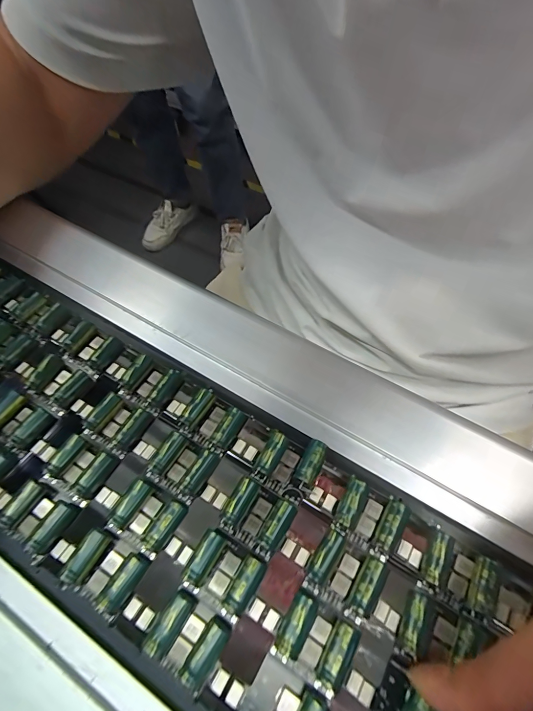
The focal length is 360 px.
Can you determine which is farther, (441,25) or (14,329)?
(14,329)

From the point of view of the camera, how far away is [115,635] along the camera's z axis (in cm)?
14.4

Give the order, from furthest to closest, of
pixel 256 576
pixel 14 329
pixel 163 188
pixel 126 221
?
1. pixel 163 188
2. pixel 126 221
3. pixel 14 329
4. pixel 256 576

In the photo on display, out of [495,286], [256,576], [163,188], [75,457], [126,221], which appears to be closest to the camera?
[256,576]

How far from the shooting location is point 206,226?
1268mm

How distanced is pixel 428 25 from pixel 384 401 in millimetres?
322

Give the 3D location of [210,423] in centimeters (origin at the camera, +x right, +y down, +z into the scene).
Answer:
(-2.9, 3.5, 18.2)

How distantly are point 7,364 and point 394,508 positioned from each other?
210 millimetres

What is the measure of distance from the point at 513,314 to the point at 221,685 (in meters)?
0.285

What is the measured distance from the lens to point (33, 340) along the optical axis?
203 millimetres

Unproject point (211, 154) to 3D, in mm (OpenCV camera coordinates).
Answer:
(-147, -542, 967)

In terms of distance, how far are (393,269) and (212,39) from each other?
0.198 m

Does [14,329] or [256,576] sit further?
[14,329]

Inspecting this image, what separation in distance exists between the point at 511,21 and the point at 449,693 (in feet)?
0.842

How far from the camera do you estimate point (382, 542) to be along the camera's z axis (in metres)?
0.151

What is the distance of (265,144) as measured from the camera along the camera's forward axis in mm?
259

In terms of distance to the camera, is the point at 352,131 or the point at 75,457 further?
the point at 352,131

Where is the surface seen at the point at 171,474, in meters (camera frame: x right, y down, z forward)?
(-0.045, 0.056, 0.169)

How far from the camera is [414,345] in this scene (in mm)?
305

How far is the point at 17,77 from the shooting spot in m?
0.239

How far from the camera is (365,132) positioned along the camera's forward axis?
0.750 ft

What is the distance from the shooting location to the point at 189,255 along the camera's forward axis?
1.246m

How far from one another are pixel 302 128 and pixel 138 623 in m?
0.291
